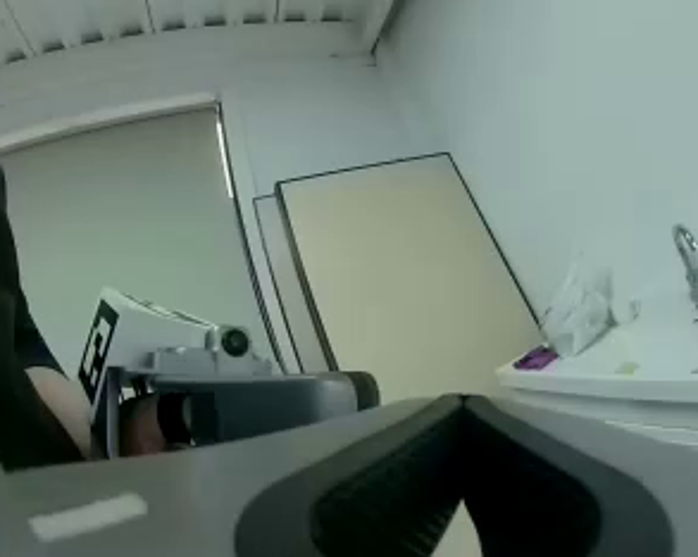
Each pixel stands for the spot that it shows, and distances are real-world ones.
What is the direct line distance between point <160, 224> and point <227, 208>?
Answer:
35.4 cm
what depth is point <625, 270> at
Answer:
97.0 cm
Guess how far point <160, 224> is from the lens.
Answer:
188.7 cm
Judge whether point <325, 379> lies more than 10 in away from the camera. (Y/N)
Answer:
N
